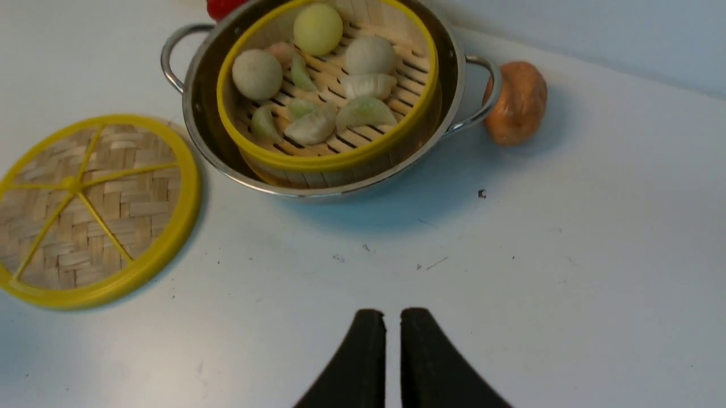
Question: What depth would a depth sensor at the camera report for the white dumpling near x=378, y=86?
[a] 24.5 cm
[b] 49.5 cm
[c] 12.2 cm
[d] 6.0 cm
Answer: b

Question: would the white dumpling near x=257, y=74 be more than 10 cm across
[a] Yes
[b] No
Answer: b

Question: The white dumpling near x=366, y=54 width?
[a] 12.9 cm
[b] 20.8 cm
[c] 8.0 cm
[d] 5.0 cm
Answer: d

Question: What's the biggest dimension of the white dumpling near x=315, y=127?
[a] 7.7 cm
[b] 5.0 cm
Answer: b

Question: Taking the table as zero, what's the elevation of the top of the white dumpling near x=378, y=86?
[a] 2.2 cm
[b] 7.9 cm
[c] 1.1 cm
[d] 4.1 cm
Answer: b

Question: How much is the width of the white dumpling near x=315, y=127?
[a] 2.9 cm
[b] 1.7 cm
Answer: a

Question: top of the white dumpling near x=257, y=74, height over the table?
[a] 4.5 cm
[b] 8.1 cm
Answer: b

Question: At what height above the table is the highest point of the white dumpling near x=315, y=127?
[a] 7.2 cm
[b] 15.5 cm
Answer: a

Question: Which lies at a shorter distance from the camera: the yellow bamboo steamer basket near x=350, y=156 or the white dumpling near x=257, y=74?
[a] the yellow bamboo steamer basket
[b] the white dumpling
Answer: a

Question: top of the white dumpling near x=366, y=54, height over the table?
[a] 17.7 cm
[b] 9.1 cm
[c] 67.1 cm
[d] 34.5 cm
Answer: b

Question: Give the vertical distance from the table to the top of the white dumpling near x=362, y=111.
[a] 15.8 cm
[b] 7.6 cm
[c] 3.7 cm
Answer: b

